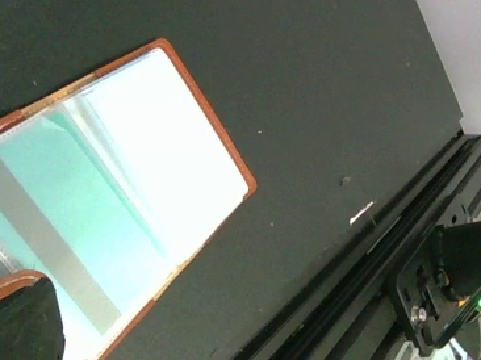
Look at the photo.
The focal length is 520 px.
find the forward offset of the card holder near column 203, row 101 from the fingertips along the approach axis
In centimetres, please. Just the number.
20.6
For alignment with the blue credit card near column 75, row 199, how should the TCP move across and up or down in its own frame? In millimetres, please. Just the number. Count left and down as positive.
+88, +47
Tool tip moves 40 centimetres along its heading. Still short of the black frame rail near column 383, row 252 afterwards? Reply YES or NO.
NO
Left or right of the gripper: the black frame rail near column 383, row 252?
right
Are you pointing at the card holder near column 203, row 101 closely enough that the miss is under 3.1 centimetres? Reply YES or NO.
NO
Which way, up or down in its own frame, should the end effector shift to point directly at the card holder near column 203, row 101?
down
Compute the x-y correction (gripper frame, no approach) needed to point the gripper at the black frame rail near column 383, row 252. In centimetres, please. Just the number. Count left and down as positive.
-7.9, +19.1
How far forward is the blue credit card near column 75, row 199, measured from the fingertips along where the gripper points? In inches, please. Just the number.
4.4
